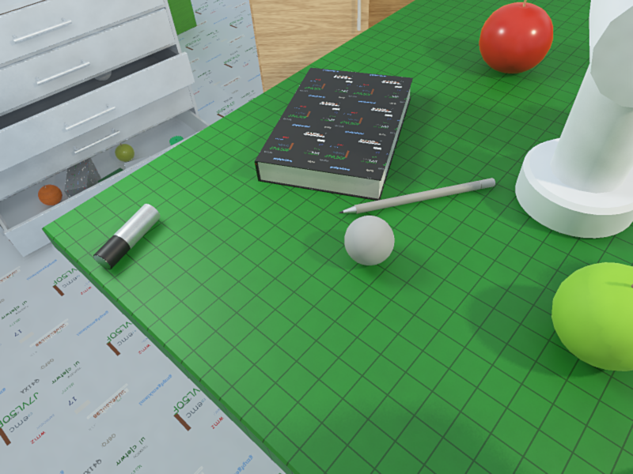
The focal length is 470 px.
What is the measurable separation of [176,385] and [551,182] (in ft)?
3.27

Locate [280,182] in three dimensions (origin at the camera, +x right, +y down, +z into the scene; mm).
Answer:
(-35, -53, 459)

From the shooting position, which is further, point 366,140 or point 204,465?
point 204,465

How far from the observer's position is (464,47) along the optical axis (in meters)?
0.62

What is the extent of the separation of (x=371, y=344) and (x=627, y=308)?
0.16m

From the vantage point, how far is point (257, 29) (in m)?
1.50

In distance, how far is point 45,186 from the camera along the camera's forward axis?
5.018ft

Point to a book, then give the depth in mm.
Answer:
[337,133], 466 mm

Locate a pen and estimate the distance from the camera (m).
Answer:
[420, 196], 0.427 m

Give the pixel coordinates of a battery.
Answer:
(126, 237)

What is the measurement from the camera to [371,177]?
42.0cm

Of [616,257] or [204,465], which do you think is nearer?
[616,257]

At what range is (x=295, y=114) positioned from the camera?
49.3cm

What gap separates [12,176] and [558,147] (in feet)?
4.95

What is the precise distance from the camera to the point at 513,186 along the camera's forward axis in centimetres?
43.9

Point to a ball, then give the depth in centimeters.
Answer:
(369,240), 35.8 centimeters

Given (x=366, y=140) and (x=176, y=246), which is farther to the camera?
(x=366, y=140)

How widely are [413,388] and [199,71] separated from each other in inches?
82.52

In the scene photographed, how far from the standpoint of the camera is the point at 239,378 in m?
0.33

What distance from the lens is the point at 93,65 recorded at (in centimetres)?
139.8

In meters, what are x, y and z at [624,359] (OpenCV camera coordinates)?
(0.184, 0.073, 0.281)
